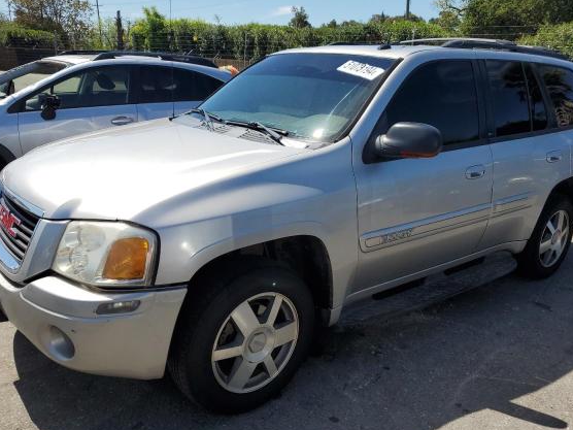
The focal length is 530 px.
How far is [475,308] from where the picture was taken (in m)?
3.98

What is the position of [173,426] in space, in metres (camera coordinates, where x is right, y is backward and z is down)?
(-0.54, -2.57, 1.01)

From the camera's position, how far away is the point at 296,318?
272cm

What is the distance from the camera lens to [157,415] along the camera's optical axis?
2645 mm

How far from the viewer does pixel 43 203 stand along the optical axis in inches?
94.4

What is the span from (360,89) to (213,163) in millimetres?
1041

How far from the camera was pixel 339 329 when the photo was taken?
3.34 meters

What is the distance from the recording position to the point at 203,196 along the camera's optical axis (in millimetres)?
2329

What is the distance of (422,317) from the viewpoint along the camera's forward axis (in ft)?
12.5

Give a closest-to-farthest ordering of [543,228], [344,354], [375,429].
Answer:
[375,429] → [344,354] → [543,228]

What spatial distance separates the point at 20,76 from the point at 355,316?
4944 mm

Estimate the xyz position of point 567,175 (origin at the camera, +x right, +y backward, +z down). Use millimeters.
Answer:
(2243, -4213, -313)

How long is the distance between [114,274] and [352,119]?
1.50 meters

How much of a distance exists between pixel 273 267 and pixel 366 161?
0.78 m

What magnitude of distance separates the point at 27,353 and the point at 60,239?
123cm

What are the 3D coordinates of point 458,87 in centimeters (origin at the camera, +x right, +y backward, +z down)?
(113, -347, -84)

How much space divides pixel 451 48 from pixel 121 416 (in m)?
2.97

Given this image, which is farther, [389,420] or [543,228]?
[543,228]

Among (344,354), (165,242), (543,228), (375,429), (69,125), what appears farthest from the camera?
(69,125)

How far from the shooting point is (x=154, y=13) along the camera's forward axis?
36.5 m

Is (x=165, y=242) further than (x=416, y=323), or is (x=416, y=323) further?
(x=416, y=323)

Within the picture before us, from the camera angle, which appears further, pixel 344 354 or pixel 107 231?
pixel 344 354

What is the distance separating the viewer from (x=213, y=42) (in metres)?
30.0
